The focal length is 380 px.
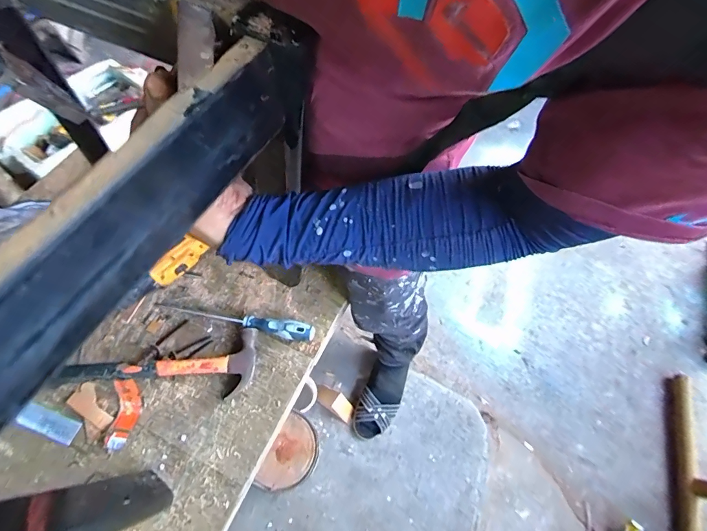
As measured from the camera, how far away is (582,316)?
1383mm

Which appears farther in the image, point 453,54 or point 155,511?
point 155,511

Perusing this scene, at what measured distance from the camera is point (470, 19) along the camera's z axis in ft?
0.520

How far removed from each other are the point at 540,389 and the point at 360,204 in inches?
47.64

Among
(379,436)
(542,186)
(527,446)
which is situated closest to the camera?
(542,186)

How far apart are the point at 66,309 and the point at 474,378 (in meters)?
1.202

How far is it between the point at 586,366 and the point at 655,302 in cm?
44.0

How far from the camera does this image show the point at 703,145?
0.175 meters

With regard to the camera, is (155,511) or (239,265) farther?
(239,265)

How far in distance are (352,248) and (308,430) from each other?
2.005ft

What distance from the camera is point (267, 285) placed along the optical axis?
63.3 centimetres

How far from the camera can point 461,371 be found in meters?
1.230

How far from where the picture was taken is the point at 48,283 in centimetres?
19.0

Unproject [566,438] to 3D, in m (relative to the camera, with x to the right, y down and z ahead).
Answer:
(0.671, 0.543, 1.208)

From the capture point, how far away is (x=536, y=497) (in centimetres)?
105.4

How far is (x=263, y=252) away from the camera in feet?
1.018

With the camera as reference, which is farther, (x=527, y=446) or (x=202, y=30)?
(x=527, y=446)

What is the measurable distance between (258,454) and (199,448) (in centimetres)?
8.1

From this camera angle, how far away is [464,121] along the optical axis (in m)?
0.291

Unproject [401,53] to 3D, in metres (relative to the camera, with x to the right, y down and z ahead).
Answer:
(0.026, -0.115, 0.208)

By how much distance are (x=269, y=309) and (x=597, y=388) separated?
4.029 ft

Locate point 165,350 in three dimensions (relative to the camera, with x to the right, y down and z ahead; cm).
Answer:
(-28.1, 12.6, 57.3)

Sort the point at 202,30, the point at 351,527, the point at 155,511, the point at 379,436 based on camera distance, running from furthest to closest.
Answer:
the point at 379,436 → the point at 351,527 → the point at 155,511 → the point at 202,30
